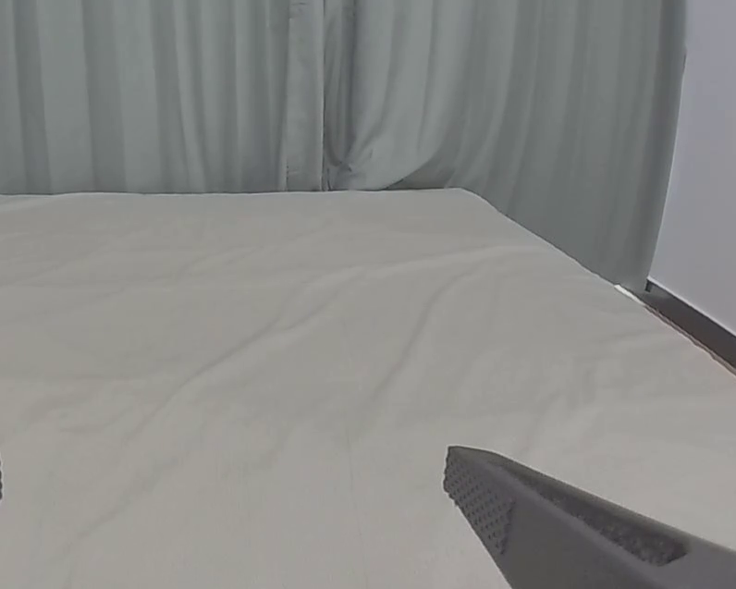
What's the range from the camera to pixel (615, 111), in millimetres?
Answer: Depth: 1527 millimetres.
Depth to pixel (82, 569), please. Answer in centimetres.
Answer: Somewhere near 32.2 centimetres.
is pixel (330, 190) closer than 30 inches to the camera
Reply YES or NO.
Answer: NO
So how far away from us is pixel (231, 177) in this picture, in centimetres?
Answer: 141.7 centimetres.
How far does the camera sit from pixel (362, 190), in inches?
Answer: 57.6 inches from the camera.
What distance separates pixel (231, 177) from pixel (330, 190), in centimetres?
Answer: Looks like 31.3 centimetres.
